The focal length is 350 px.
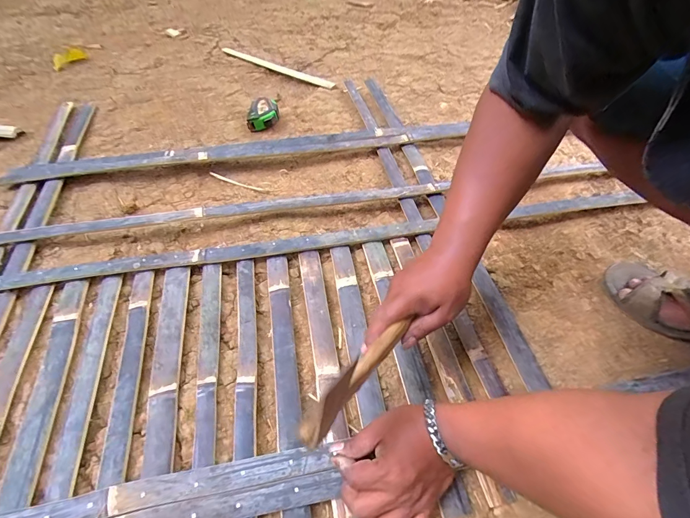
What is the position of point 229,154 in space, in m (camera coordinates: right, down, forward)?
(-0.235, -0.213, 0.708)

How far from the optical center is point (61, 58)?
100.7cm

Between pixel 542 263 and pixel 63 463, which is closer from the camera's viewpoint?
pixel 63 463

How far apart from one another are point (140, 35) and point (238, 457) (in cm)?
138.9

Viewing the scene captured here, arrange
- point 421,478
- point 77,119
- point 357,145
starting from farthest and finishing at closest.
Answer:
point 77,119
point 357,145
point 421,478

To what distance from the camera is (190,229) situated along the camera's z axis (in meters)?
0.631

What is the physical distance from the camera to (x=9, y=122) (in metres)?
0.804

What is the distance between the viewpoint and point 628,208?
66.0cm

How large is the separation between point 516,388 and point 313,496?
11.42 inches

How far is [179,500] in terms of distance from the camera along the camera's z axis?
0.363 metres

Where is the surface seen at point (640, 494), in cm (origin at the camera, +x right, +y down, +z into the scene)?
(15.6, 12.4, 18.4)

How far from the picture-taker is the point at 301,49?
1094 millimetres

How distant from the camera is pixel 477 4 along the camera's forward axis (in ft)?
4.494

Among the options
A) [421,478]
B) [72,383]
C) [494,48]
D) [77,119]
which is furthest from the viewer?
[494,48]

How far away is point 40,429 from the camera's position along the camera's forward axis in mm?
407

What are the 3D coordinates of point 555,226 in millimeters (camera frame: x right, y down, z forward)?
(389, -60, 641)

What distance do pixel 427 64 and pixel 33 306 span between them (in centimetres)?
109.3

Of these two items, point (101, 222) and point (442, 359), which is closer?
point (442, 359)

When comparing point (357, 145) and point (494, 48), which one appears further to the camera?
point (494, 48)

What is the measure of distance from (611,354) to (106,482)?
653 millimetres

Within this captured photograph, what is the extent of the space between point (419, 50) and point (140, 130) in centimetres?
85.4

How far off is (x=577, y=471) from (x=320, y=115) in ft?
2.661

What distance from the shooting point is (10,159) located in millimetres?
730
